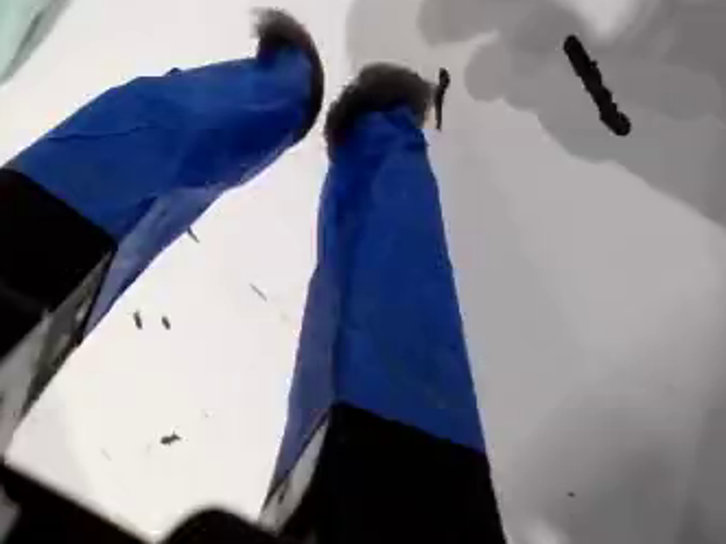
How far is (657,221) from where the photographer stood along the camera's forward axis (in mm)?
161

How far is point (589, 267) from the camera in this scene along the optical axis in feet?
0.561

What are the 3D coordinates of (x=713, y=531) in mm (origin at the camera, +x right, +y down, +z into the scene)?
(56, 41, 177)

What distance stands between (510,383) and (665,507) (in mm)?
32

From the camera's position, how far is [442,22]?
167 mm

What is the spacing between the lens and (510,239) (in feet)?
0.582

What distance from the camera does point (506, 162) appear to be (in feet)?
0.563

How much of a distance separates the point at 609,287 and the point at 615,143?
0.079 ft

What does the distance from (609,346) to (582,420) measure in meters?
0.016

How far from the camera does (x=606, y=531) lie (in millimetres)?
190

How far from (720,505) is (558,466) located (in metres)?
0.027

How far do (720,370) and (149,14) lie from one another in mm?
121

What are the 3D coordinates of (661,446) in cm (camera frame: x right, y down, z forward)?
(4.8, 2.8, 17.7)

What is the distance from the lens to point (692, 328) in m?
0.165

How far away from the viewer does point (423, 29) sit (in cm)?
16.9

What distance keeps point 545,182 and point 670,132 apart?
22 mm

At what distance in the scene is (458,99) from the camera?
0.563 feet

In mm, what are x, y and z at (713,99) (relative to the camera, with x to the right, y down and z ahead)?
(49, -24, 149)
